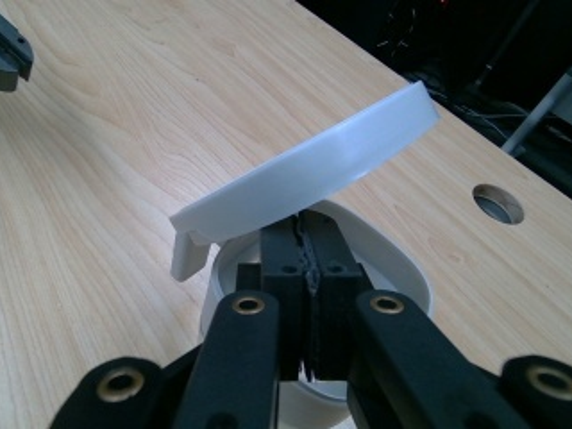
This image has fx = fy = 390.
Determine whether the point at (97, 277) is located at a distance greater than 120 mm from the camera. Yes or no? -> yes
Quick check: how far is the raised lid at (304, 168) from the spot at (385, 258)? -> Estimated: 104 mm.
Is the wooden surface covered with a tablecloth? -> No, it is bare.
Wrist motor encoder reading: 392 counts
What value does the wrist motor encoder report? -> The wrist motor encoder reports 392 counts.
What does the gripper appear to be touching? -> A white lid
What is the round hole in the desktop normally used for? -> Passing cables through
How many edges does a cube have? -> A cube has twelve edges.
